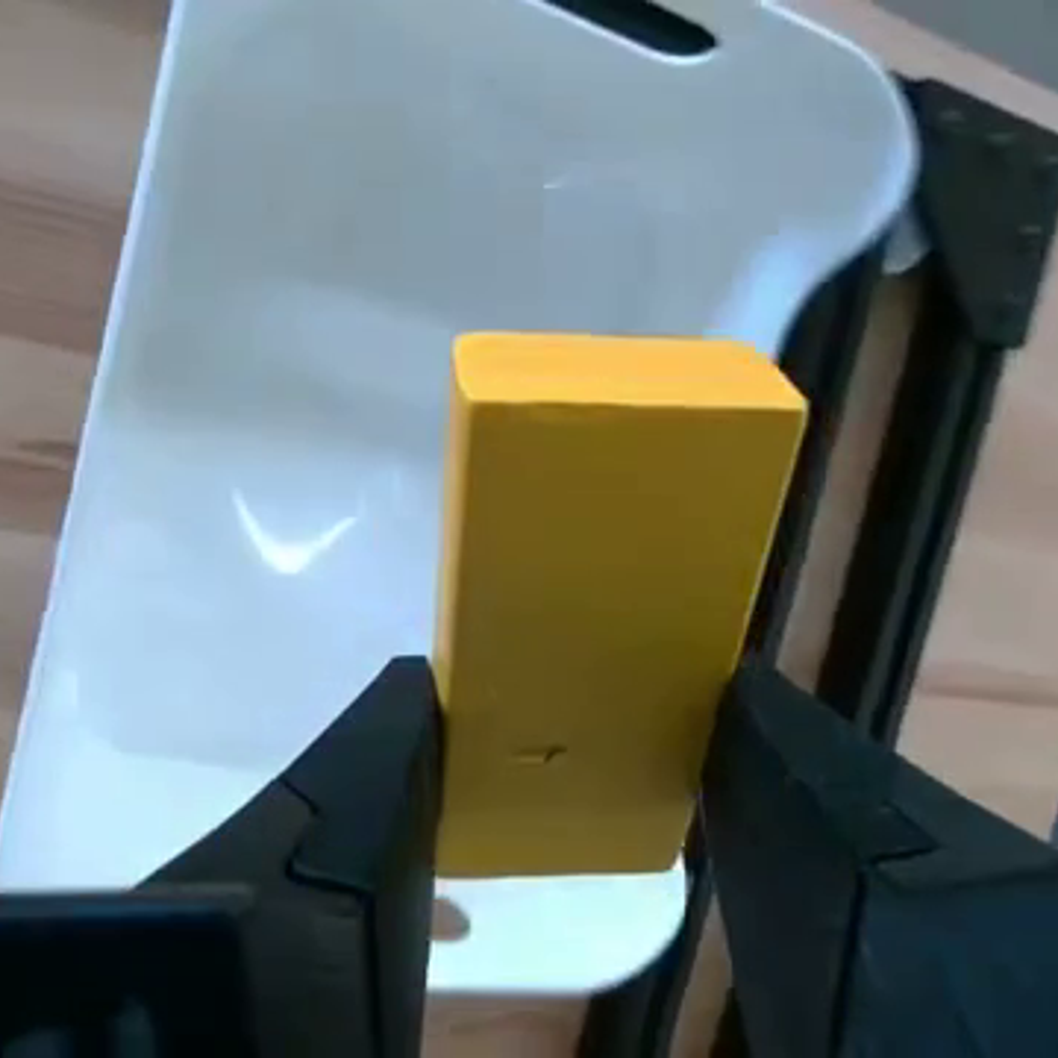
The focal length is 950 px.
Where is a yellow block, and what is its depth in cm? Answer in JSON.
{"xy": [615, 559], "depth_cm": 8.5}
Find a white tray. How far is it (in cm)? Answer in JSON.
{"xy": [304, 442], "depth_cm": 24.2}
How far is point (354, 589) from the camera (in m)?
0.256
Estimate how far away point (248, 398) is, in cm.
23.5
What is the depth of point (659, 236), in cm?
26.2
